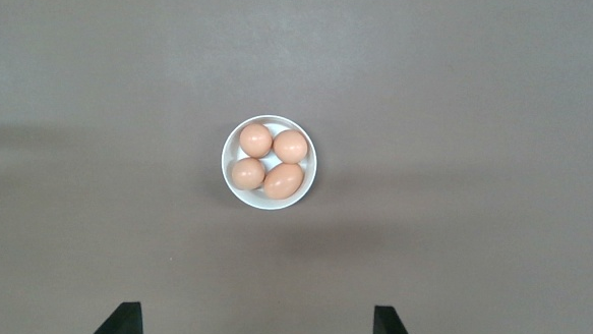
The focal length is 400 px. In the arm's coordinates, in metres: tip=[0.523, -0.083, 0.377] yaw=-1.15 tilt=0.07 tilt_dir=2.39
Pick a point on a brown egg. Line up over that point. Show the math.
Brown egg: pixel (283, 180)
Spot straight below the gripper: (294, 178)
Gap right in the image ≈ -0.014 m
Gap up in the image ≈ -0.002 m
Image right, in the arm's axes = (cos(yaw), sin(yaw)) = (cos(-1.15), sin(-1.15)) = (0.408, -0.913)
Image up, in the arm's axes = (-sin(yaw), cos(yaw)) = (0.913, 0.408)
Move = gap right × image right + gap up × image up = -0.014 × (0.408, -0.913) + (-0.002) × (0.913, 0.408) = (-0.008, 0.012) m
Goal = tip + move = (0.523, -0.083) + (-0.008, 0.012) = (0.515, -0.071) m
Length of the move = √((-0.008)² + 0.012²) = 0.014 m
Lined up to begin with (within 0.02 m)? 0.014 < 0.02, so yes
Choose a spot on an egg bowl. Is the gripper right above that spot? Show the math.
Egg bowl: pixel (277, 124)
Spot straight below the gripper: (294, 178)
Gap right in the image ≈ -0.023 m
Gap up in the image ≈ 0.066 m
Image right, in the arm's axes = (cos(yaw), sin(yaw)) = (cos(-1.15), sin(-1.15)) = (0.408, -0.913)
Image up, in the arm's axes = (-sin(yaw), cos(yaw)) = (0.913, 0.408)
Move = gap right × image right + gap up × image up = -0.023 × (0.408, -0.913) + 0.066 × (0.913, 0.408) = (0.051, 0.048) m
Goal = tip + move = (0.523, -0.083) + (0.051, 0.048) = (0.574, -0.035) m
Length of the move = √(0.051² + 0.048²) = 0.070 m
Lined up (within 0.02 m)? 0.070 ≥ 0.02, so no
